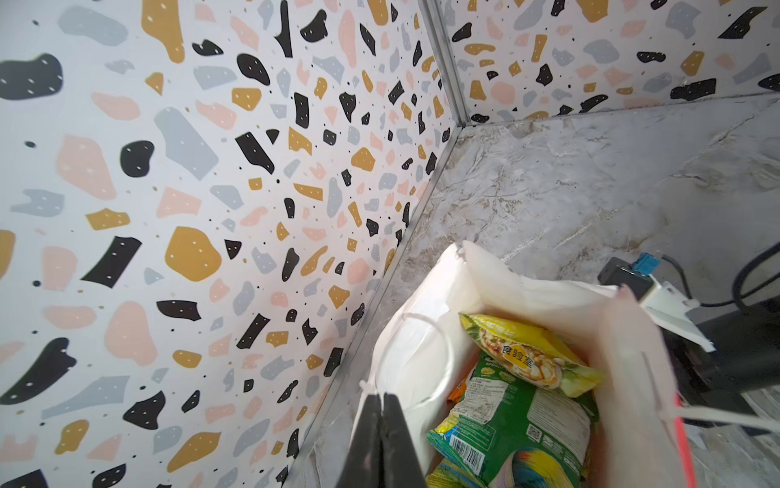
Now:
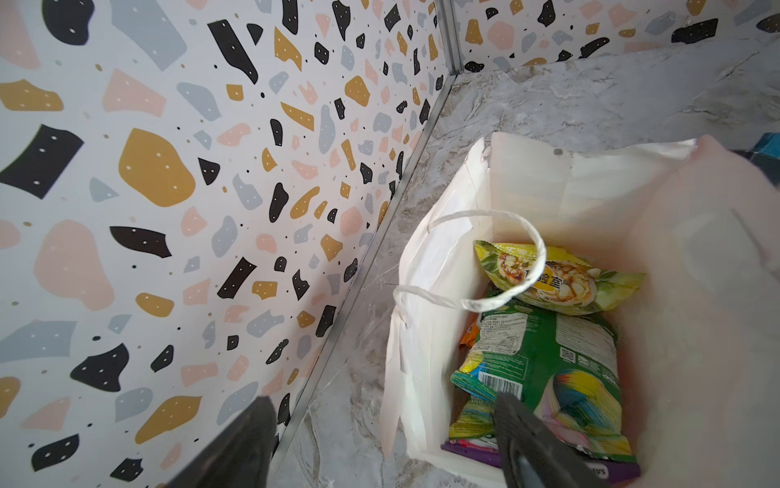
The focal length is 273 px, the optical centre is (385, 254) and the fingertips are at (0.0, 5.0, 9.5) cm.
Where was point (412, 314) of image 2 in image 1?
[387, 384]
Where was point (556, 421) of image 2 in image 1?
out of view
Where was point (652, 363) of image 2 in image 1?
[616, 456]
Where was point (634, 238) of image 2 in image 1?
[600, 337]
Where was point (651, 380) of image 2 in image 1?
[614, 472]
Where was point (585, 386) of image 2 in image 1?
[543, 468]
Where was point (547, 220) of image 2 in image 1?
[520, 308]
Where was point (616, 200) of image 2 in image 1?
[572, 308]
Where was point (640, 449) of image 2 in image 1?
out of view
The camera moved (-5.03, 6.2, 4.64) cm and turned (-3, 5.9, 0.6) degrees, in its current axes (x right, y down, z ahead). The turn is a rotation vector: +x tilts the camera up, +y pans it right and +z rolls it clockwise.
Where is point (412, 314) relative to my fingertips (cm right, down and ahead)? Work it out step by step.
Same point in image 1: (387, 384)
Lens distortion: small, but non-square pixels can throw off triangulation
Estimated depth ≈ 19.3 cm
Right of the camera ≈ 1.9 cm
Down from the camera ≈ 4.0 cm
Offset = (right, down, depth) - fingertips = (1.9, 4.0, 19.3) - (0.0, 5.0, 9.5) = (1.9, -1.0, 9.8) cm
Is that point where the fingertips would close? no
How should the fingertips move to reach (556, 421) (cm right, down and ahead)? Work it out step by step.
Same point in image 1: out of view, so can't triangulate
Estimated depth ≈ 20.9 cm
Right of the camera ≈ 13.2 cm
Down from the camera ≈ 12.0 cm
Offset = (right, down, depth) - fingertips = (13.2, 12.0, 20.9) - (0.0, 5.0, 9.5) = (13.2, 7.0, 11.4) cm
Is that point where the fingertips would close? no
